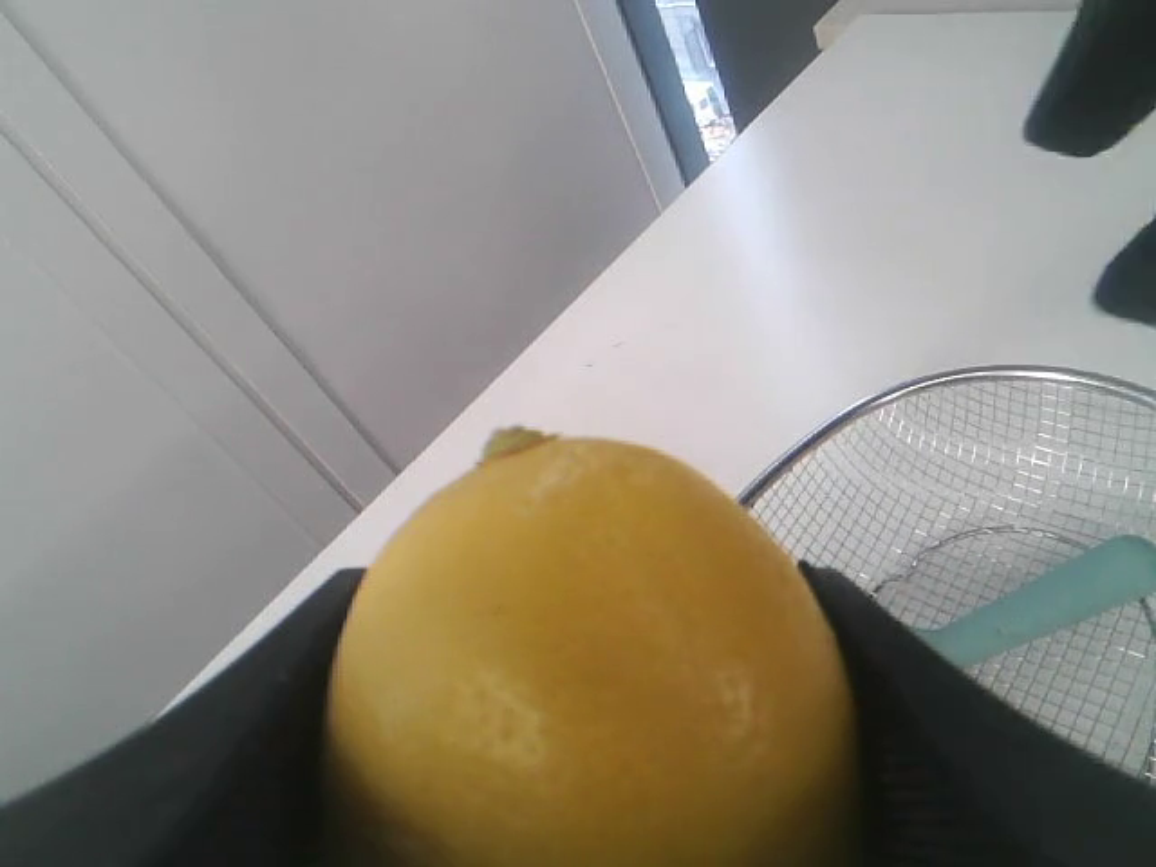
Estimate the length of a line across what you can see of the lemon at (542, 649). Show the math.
True size ~ 5.2 cm
Endpoints: (338, 649), (837, 649)
Apparent size = 837 - 338 = 499 px
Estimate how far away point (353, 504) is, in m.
1.099
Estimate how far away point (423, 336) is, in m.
1.094
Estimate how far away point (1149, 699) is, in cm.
31.6
